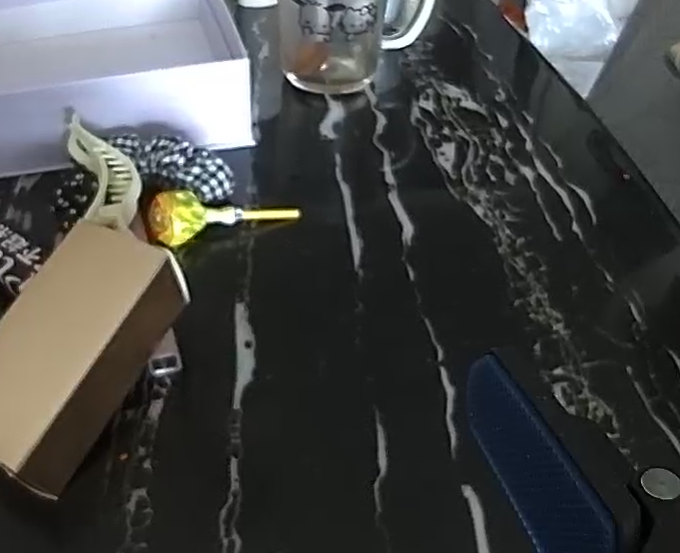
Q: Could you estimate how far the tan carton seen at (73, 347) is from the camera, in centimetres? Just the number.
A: 20.0
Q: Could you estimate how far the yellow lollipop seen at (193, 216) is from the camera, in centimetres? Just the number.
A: 30.0
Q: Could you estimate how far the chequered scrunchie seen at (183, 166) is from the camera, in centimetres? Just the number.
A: 31.5
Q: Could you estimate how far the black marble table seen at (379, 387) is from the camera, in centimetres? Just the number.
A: 25.7
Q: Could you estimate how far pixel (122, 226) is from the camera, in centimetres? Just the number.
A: 26.5
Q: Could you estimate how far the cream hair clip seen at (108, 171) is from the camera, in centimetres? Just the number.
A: 29.3
